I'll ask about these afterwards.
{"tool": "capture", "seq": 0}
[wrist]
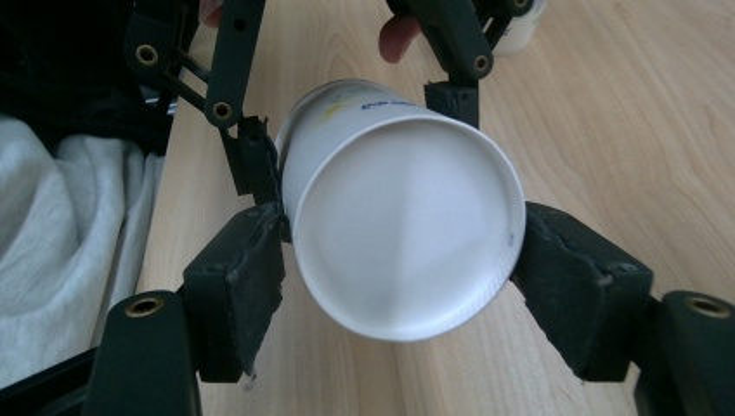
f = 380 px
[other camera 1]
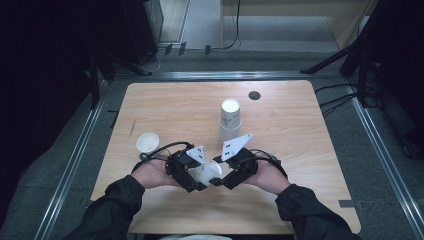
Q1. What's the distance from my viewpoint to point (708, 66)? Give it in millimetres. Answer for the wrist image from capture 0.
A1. Around 251 mm.

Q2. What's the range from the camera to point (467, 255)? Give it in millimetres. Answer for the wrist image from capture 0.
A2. Around 85 mm.

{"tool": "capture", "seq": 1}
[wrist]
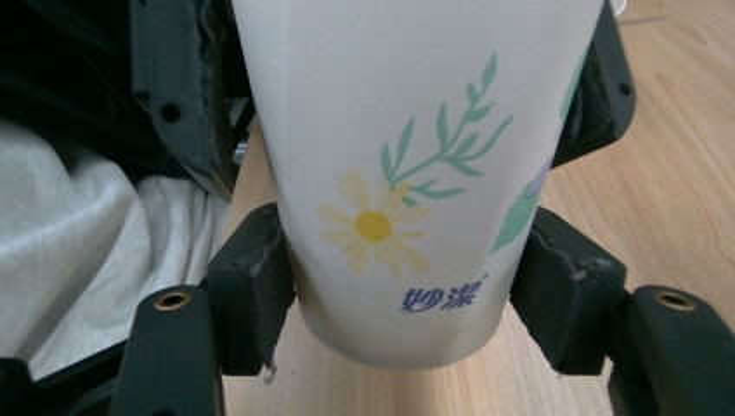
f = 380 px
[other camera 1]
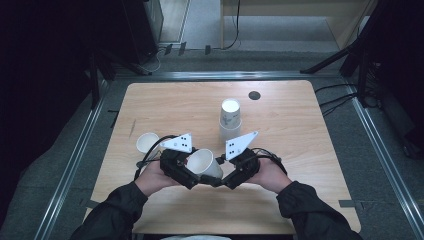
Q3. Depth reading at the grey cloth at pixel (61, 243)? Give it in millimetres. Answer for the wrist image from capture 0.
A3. Around 205 mm.

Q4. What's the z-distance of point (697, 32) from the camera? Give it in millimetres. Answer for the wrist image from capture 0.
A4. Around 269 mm.

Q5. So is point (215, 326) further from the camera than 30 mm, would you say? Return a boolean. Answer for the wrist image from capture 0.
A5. True

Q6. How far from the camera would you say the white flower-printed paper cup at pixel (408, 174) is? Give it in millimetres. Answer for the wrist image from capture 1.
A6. Around 60 mm.

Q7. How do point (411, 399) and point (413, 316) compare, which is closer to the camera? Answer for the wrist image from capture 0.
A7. Point (413, 316).

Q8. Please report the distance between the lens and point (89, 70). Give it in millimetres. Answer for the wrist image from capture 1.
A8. Around 279 mm.

